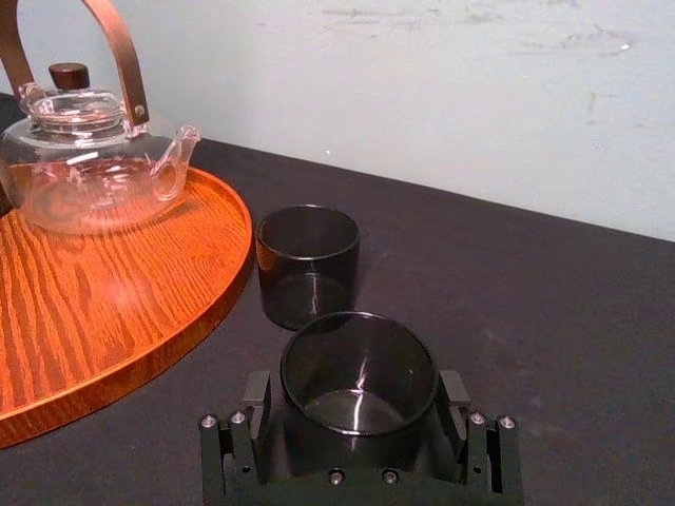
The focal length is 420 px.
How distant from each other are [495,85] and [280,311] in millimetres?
296

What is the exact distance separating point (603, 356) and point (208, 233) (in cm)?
30.4

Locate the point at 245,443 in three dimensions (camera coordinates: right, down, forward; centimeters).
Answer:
(-3.3, 6.5, 14.6)

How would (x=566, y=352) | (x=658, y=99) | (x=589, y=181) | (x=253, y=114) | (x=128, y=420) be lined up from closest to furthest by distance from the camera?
(x=128, y=420), (x=566, y=352), (x=658, y=99), (x=589, y=181), (x=253, y=114)

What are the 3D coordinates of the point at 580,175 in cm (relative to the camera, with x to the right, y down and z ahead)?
(23.0, -8.0, 39.4)

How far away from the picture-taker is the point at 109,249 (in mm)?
329

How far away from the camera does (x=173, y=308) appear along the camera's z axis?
0.907 ft

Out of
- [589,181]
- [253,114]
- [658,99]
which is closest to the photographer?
[658,99]

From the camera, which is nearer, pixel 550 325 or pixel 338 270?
pixel 338 270

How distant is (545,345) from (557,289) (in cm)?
6.7

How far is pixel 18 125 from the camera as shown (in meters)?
0.332

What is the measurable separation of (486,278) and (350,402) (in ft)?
0.548

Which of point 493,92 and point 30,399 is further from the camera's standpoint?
point 493,92

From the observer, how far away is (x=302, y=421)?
0.166 metres

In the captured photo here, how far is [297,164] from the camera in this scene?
48.9 centimetres

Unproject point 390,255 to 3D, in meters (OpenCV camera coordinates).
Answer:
(0.042, -0.003, 0.342)

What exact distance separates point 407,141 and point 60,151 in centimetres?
32.0

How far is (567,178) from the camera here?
400 mm

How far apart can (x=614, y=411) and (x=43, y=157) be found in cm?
41.5

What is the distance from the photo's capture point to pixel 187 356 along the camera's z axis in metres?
0.246

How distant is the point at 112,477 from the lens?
186 millimetres

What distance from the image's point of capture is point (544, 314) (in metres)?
0.288

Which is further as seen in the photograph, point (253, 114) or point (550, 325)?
point (253, 114)
